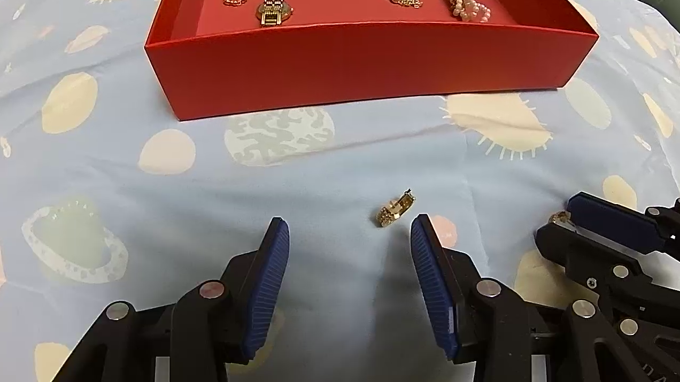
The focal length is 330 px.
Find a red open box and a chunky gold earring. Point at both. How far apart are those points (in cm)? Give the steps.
Red open box: pixel (371, 68), depth ≈ 14.8 cm
Chunky gold earring: pixel (394, 209), depth ≈ 13.4 cm
Difference across the image ≈ 6.2 cm
Depth difference = 14.8 − 13.4 = 1.4 cm
Straight-line distance = √(difference across the image² + depth difference²) = √(6.2² + 1.4²) = 6.4 cm
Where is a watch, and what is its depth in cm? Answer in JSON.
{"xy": [273, 10], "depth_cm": 18.5}
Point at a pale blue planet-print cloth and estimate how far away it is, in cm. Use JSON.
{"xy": [82, 160], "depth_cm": 12.7}
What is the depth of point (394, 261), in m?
0.125
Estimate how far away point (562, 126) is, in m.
0.180
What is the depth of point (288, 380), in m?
0.095
